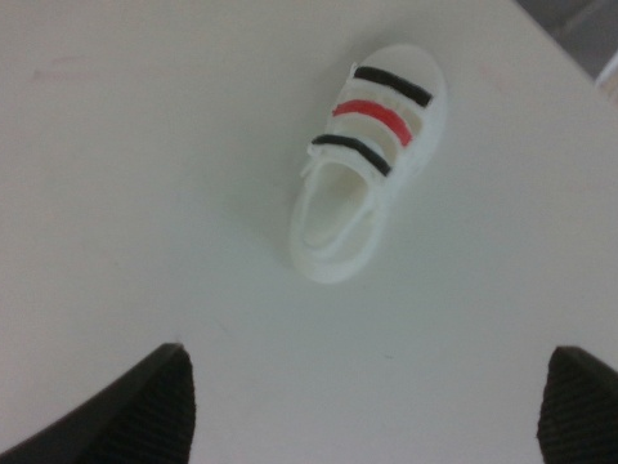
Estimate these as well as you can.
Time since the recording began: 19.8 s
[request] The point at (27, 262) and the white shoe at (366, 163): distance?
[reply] Best guess: 22.5 cm.
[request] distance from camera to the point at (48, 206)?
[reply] 36.1 cm from the camera.
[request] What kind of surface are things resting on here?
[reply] A plain, pale tabletop-like surface
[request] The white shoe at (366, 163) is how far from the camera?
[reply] I'd say 26.1 cm.
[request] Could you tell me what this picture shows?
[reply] A small white shoe with two black stripes and a red one lies on a plain pale surface, with two dark gripper fingertips at the bottom corners.
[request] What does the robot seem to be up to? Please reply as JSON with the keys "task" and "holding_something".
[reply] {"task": "possibly reaching for the shoe", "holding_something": false}
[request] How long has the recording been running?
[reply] 19.8 seconds
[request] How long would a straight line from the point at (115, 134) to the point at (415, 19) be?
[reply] It's about 18.9 cm.
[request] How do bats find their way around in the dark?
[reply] Many bats use echolocation, listening for the echoes of their own calls.
